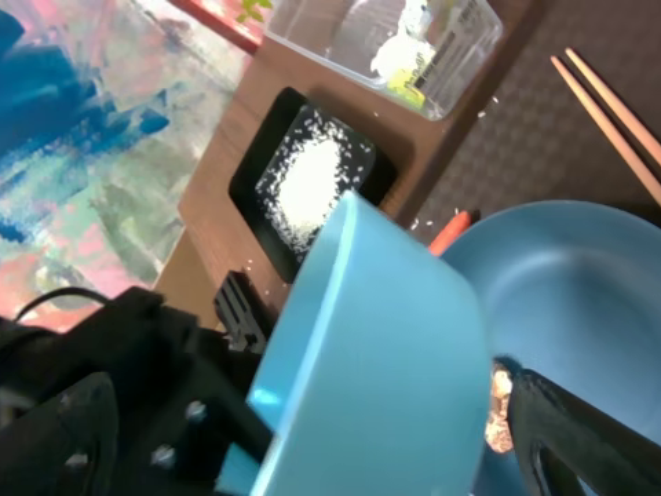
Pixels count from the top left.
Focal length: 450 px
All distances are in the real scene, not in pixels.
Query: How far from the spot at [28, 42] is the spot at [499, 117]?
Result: Best guess: 736 mm.
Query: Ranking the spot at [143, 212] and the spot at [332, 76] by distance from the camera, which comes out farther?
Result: The spot at [143, 212] lies farther out.
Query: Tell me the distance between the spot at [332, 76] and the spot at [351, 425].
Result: ~609 mm
